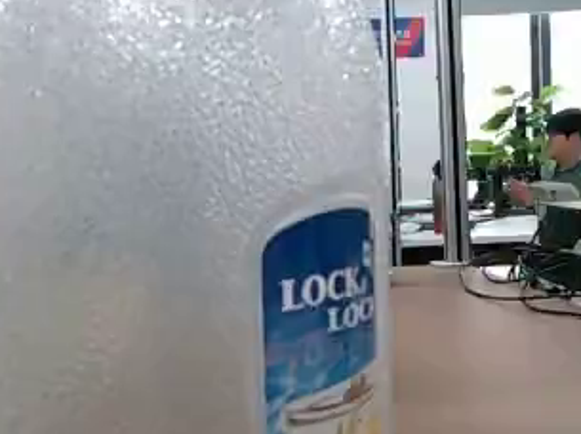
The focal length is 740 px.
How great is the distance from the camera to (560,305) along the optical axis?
993 mm

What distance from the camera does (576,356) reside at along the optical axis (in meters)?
0.72

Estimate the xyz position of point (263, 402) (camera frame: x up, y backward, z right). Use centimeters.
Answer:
(-3.0, -12.1, -0.5)

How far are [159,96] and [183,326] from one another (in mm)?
37

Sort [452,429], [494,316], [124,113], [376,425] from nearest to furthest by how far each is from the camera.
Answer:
[124,113] → [376,425] → [452,429] → [494,316]

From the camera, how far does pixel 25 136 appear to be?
118 millimetres

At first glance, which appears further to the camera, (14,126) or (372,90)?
(372,90)

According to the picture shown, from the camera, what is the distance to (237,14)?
0.12 meters

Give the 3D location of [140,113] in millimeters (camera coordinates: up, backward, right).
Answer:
(16, -115, -24)

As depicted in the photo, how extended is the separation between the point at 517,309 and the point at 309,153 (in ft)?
3.04

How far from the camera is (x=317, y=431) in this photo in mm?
125

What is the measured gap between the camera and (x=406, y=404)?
0.58 metres

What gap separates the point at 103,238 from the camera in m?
0.12

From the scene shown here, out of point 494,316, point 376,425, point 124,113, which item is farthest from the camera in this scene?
point 494,316

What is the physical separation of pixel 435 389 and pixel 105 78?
1.820 feet

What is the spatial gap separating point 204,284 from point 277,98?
0.03m

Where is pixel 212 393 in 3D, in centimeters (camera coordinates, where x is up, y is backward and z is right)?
(-2.8, -11.8, -1.3)

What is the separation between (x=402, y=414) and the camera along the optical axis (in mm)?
561

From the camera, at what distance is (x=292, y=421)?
0.403ft

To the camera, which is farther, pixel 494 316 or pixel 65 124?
pixel 494 316

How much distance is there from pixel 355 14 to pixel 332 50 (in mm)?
14

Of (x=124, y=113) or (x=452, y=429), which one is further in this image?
(x=452, y=429)

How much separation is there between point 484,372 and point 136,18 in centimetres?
61.8
